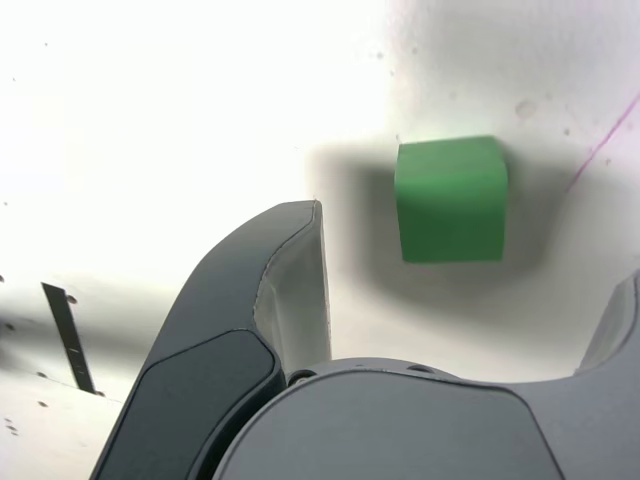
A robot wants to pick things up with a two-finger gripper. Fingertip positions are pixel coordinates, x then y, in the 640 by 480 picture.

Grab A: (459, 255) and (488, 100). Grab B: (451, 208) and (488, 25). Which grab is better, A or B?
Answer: A

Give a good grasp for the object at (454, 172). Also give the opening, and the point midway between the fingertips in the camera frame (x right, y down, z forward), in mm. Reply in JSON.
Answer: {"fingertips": [[377, 193], [522, 183]], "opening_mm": 63, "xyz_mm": [59, -23, 176]}

